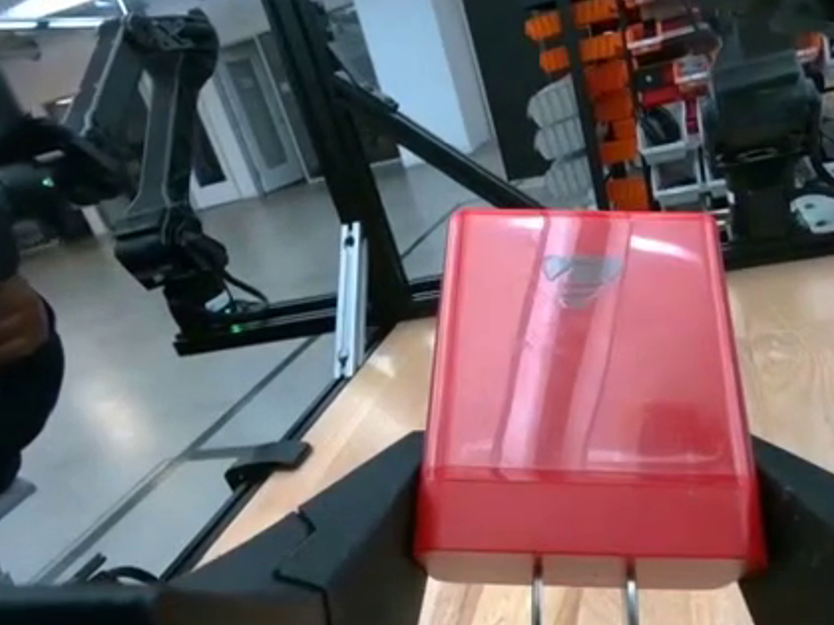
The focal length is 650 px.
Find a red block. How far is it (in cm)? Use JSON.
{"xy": [590, 383], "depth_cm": 9.1}
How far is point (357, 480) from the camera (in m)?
0.083
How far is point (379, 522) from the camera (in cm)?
7.3
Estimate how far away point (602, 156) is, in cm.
261.3
